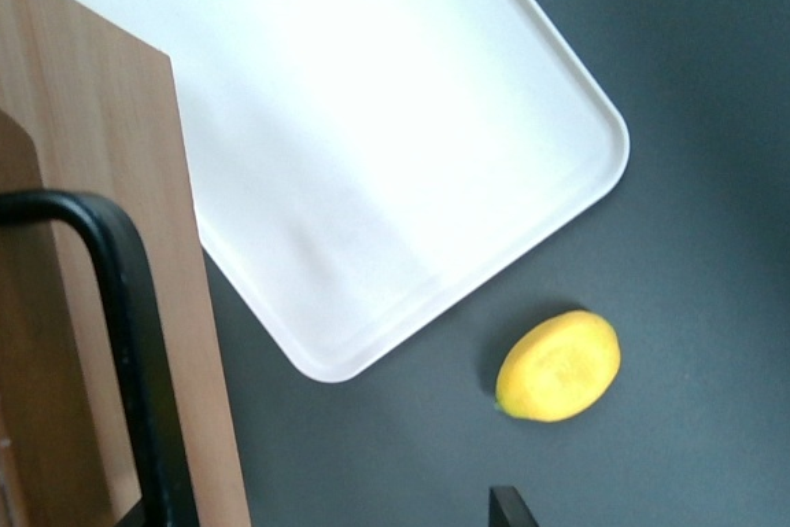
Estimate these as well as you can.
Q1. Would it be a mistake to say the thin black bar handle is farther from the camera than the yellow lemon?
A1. yes

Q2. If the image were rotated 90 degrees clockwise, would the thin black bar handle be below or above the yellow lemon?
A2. above

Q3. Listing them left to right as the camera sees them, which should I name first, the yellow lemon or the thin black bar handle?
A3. the thin black bar handle

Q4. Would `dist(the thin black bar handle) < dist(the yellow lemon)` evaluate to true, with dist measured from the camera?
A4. yes

